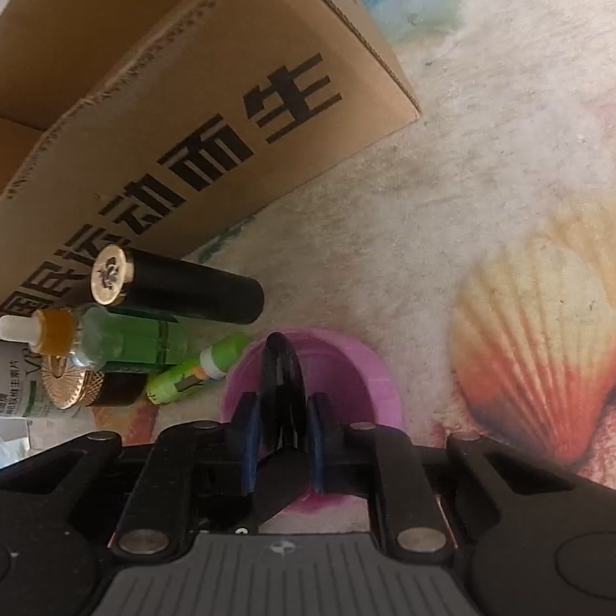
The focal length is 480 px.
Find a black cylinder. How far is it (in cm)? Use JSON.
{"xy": [125, 277], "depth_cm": 16.2}
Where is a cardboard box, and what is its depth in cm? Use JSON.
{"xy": [146, 95], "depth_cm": 13.7}
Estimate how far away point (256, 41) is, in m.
0.128
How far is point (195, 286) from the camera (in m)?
0.190
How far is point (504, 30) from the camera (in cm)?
16.9
